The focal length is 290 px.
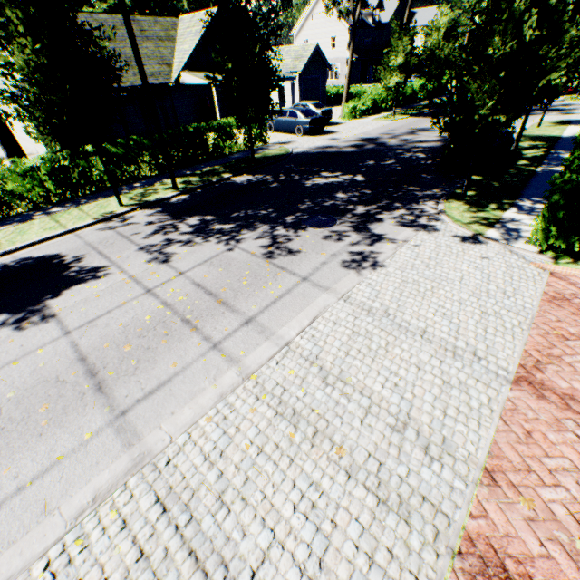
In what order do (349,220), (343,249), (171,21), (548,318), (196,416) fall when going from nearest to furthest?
(196,416) → (548,318) → (343,249) → (349,220) → (171,21)

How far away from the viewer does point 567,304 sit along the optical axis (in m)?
5.83

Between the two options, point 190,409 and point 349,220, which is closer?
point 190,409

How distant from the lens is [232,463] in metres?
3.83

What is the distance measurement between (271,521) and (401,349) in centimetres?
329

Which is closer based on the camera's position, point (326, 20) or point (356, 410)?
point (356, 410)

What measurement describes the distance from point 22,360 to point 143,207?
7480 mm

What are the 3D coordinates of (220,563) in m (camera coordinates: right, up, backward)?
(-0.73, -2.87, -3.05)

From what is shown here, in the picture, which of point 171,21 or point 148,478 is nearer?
point 148,478

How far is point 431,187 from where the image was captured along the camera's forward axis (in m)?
11.6

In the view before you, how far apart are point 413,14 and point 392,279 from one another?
6426 cm

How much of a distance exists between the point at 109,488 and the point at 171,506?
2.95ft

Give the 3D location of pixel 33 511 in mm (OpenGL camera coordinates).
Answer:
(-3117, -2698, -3531)

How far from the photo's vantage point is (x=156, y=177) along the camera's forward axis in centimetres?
1427

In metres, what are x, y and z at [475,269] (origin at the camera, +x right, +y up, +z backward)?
(4.44, 0.49, -6.94)

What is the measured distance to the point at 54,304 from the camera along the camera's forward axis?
6.75m

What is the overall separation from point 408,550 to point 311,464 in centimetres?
130

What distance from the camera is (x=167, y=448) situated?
4027mm

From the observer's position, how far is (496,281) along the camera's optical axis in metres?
6.60

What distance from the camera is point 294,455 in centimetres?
384

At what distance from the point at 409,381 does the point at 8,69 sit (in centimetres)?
1213

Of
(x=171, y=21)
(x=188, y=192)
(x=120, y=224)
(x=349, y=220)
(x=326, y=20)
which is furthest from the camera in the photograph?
(x=326, y=20)

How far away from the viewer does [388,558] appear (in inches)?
120
